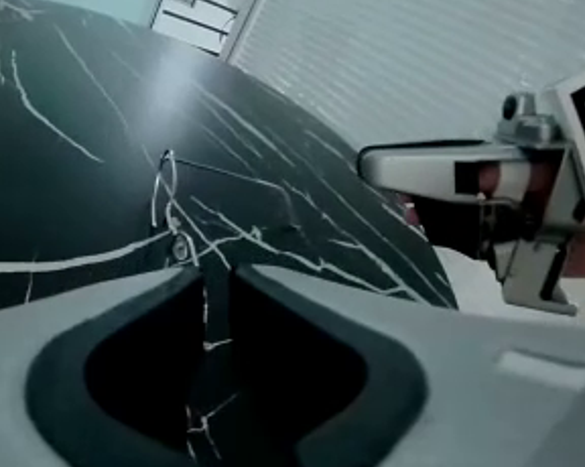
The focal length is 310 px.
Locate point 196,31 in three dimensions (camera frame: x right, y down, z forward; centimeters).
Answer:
(-66.9, -145.1, 181.1)

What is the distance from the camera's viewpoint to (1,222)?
123mm

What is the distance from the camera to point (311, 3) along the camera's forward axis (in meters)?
0.618

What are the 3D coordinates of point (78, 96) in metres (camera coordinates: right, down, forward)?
(-0.204, -0.120, 0.225)

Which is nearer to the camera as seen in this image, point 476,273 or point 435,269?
point 435,269

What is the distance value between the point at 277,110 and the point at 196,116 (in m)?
0.214

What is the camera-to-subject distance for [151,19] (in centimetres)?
130.4

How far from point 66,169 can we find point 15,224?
0.060m

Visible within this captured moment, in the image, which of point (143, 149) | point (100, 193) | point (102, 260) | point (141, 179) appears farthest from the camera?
point (143, 149)

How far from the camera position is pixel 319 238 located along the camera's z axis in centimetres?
29.2

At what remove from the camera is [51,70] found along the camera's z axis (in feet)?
0.731

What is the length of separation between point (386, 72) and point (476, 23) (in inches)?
7.49

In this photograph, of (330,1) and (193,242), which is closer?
(193,242)

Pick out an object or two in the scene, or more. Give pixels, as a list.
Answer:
- thin wire glasses (173, 208)

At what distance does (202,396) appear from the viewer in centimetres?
14.5

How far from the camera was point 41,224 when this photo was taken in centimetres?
14.0

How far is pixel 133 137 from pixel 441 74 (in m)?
0.526

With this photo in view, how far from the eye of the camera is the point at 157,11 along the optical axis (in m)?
1.279
